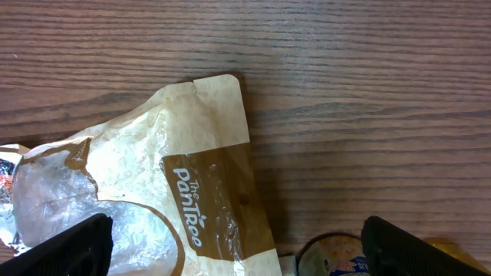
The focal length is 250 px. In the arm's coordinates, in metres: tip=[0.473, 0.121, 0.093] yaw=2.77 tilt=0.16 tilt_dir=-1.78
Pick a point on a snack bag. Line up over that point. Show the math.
Snack bag: at (159, 162)
Where the gripper would land: (246, 168)
Error right in the picture ≈ -0.056 m
Error up in the picture ≈ 0.002 m
Picture right, in the arm's axes = (cos(yaw), sin(yaw)) = (cos(2.77), sin(2.77)) = (-0.932, 0.363)
Picture up, in the arm's axes = (-sin(yaw), cos(yaw)) = (-0.363, -0.932)
Move = error right * picture right + error up * picture up = -0.056 * (-0.932, 0.363) + 0.002 * (-0.363, -0.932) = (0.051, -0.022) m
New position = tip + move = (0.473, 0.121) + (0.051, -0.022) = (0.524, 0.099) m
Distance to move = sqrt(0.051^2 + (-0.022)^2) = 0.056 m
Lined up to begin with (within 0.02 m)? 0.056 >= 0.02, so no
